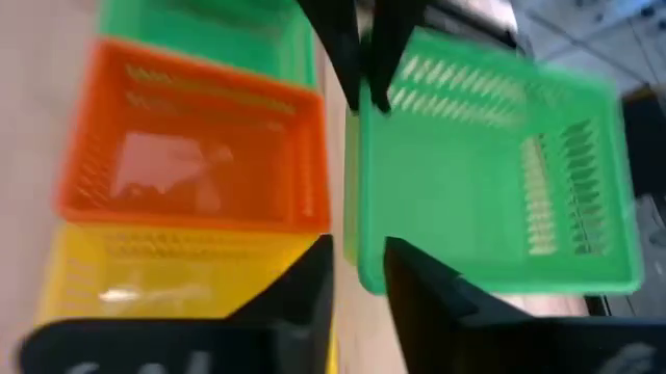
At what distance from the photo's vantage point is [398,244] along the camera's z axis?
9.7 centimetres

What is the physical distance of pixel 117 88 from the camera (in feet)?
0.740

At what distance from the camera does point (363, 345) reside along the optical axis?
284 millimetres

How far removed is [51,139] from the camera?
227mm

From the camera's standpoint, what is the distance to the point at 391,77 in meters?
0.140

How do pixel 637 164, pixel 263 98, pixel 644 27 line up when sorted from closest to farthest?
pixel 263 98, pixel 637 164, pixel 644 27

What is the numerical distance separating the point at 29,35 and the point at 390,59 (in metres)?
0.273

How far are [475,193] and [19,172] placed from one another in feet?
0.981

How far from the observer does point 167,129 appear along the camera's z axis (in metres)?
0.261

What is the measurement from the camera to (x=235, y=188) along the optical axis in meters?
0.273

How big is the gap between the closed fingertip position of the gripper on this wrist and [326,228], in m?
0.121

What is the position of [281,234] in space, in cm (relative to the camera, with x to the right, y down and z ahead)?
(-3.2, 2.9, 21.6)

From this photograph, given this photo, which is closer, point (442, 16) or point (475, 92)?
point (475, 92)

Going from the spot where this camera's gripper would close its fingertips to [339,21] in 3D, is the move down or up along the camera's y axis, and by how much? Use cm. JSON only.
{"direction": "up", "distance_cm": 7.8}

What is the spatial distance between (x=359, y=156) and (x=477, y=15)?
535 mm

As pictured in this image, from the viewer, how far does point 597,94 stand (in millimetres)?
200

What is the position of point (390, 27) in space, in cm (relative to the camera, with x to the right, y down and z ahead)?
(2.2, -5.8, 12.1)

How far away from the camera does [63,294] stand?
0.166m

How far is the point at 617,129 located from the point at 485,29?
1.383 ft

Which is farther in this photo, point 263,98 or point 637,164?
point 637,164

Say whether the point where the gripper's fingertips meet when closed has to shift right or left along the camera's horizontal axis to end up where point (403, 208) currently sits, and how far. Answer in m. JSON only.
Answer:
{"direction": "right", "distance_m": 0.034}

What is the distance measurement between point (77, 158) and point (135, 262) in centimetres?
8.0

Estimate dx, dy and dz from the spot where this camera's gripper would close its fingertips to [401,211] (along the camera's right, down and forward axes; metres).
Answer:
(0.033, -0.004, 0.099)

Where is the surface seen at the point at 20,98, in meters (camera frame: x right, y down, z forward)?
(-0.211, -0.062, 0.227)

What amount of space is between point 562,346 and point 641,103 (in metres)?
2.439

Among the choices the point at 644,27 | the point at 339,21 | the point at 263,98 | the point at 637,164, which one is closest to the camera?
the point at 339,21

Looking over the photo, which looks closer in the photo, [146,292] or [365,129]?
[365,129]
